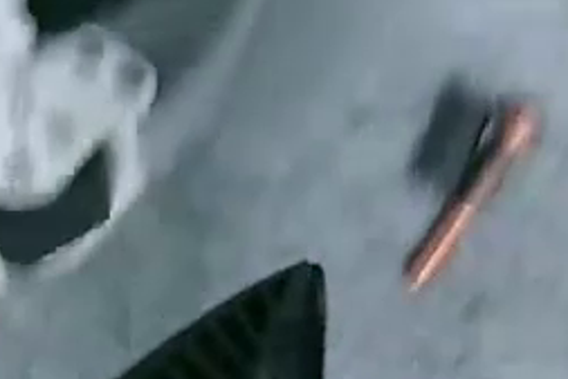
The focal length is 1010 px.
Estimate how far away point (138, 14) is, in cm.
36.5
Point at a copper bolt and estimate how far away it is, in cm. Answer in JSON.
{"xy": [452, 225], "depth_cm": 34.1}
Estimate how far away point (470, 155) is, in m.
0.353
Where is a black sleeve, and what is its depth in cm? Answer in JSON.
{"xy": [447, 133], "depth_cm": 35.8}
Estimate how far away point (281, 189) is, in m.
0.347
